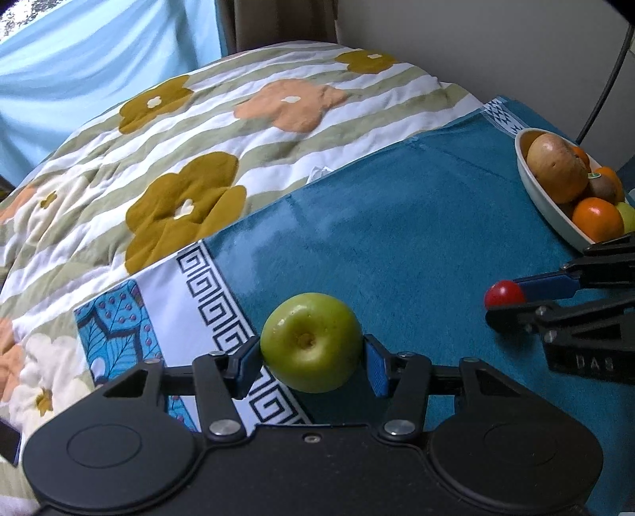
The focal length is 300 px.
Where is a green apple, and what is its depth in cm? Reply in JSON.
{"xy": [312, 337], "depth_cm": 13.4}
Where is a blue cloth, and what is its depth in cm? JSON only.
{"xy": [408, 233], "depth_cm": 22.4}
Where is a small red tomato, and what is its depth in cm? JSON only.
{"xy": [503, 293], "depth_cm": 16.7}
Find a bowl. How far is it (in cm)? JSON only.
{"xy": [554, 215], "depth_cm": 19.7}
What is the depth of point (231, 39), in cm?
98.6
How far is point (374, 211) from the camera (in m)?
0.23
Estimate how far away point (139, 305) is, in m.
0.20
